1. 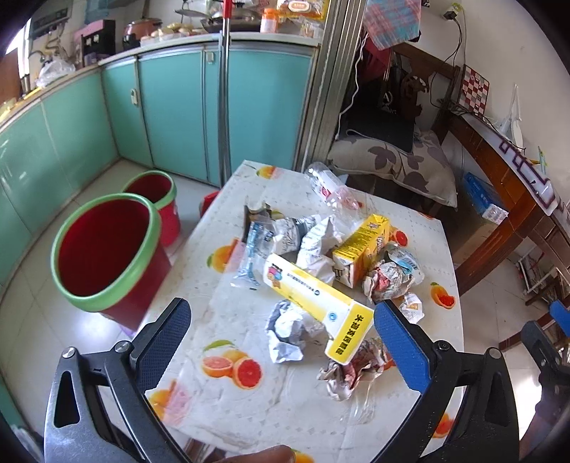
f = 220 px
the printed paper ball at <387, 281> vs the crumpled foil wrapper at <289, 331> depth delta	0.06 metres
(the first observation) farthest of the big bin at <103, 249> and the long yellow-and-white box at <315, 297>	the big bin
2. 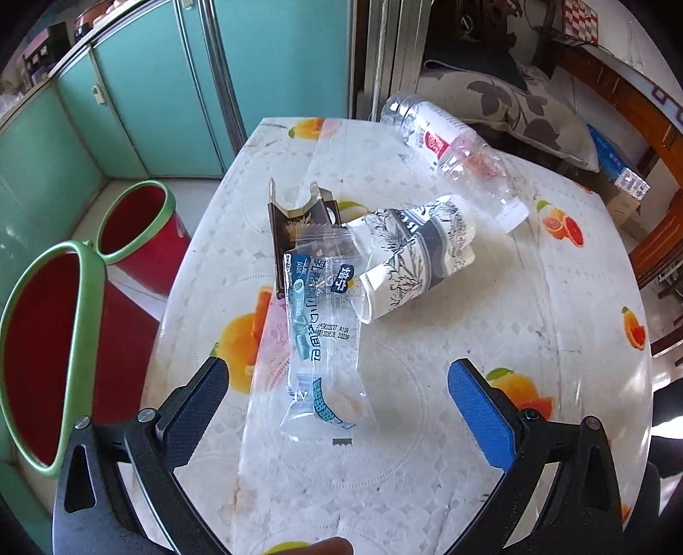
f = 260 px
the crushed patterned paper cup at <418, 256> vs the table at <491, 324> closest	the crushed patterned paper cup
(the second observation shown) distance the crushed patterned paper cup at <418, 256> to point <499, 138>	0.58 metres
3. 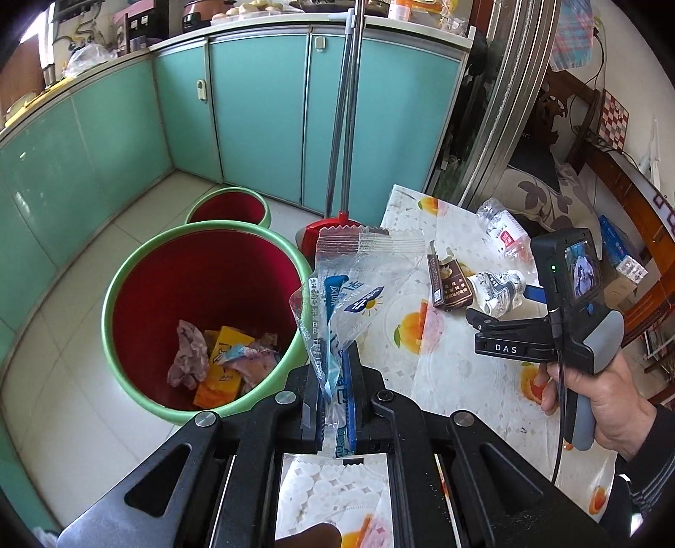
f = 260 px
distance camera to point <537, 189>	0.52 metres
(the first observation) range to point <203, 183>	1.10 metres
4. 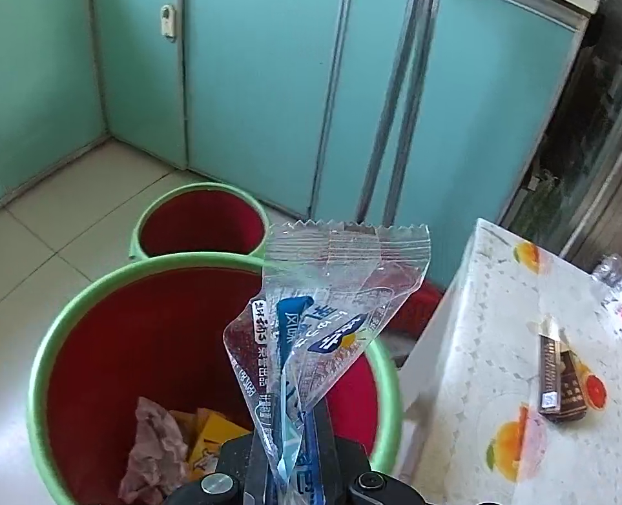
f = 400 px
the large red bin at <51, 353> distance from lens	0.22 metres
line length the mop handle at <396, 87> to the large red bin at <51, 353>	0.60 metres
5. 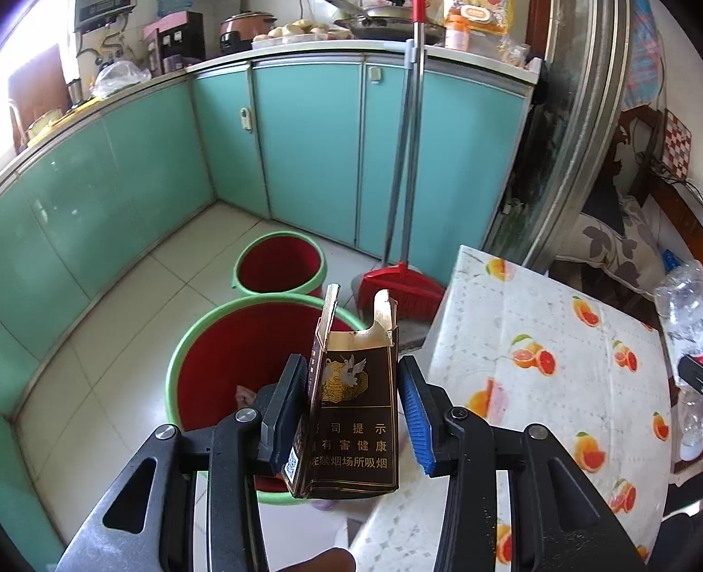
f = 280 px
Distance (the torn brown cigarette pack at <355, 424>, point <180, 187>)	1.39 metres
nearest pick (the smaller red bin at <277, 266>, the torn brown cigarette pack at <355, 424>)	the torn brown cigarette pack
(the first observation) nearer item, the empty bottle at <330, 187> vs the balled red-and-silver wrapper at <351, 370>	the balled red-and-silver wrapper
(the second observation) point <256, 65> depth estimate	0.44 metres
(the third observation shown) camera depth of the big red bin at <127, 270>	0.24 metres
